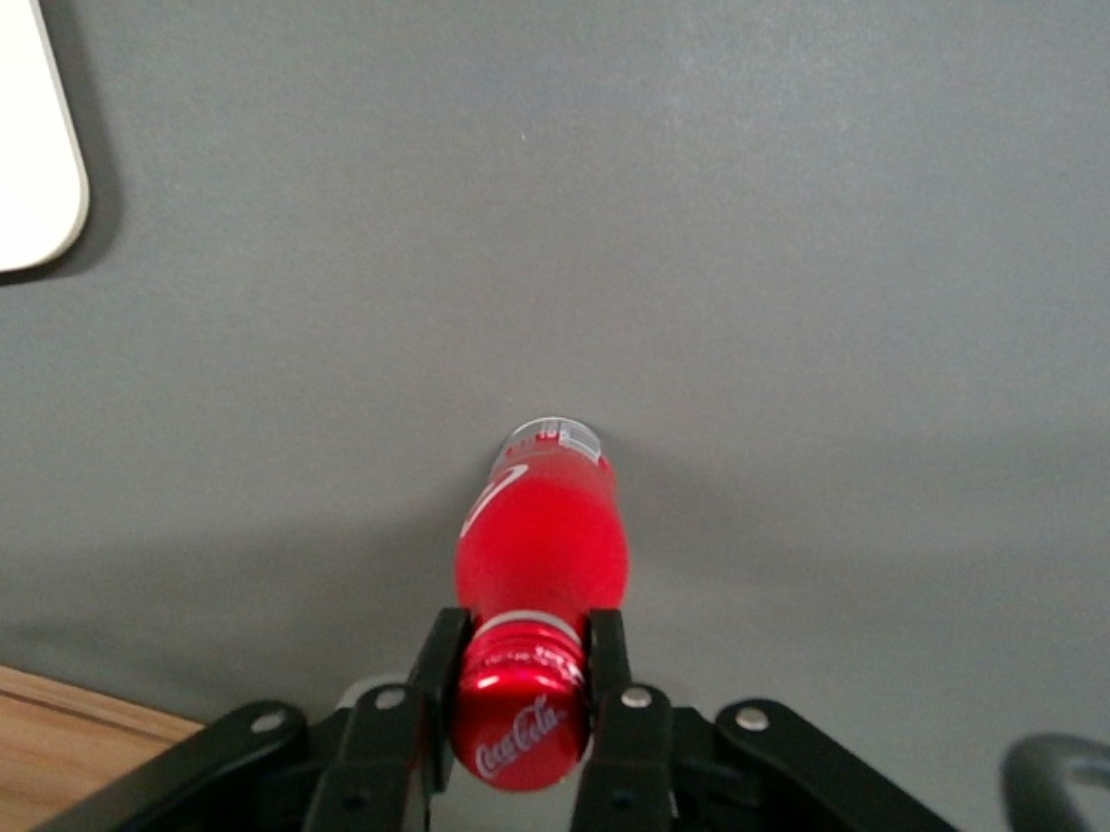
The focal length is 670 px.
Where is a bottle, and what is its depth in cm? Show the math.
Pixel: (541, 559)
Edges: (460, 601), (616, 606)
Apparent size = sqrt((616 - 460)^2 + (606 - 601)^2) = 156 px
Real size ≈ 3.8 cm
Depth = focal length * real size / apparent size = 670 * 3.8 / 156 = 16.3 cm
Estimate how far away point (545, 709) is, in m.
0.117
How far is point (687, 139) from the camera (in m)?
0.281
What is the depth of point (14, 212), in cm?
27.3
